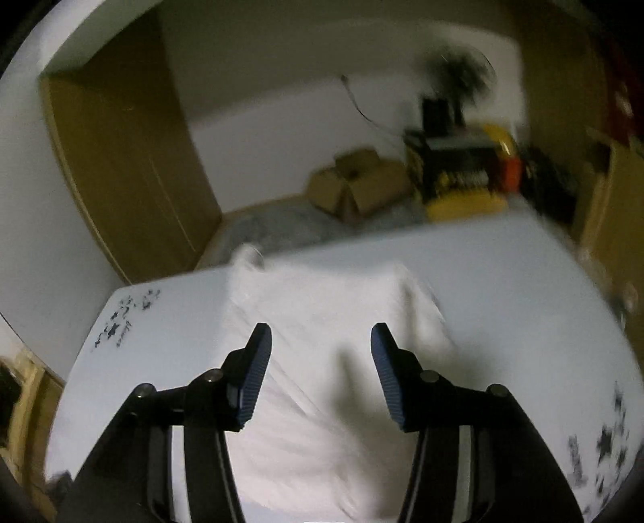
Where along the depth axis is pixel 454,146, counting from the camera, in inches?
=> 42.3 inches.
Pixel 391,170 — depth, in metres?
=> 1.253 metres.
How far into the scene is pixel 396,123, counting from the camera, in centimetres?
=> 140.0 centimetres.
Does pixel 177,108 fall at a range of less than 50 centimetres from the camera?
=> Nope.
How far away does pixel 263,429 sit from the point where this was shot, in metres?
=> 0.262 metres.
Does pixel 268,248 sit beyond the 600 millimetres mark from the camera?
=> Yep.
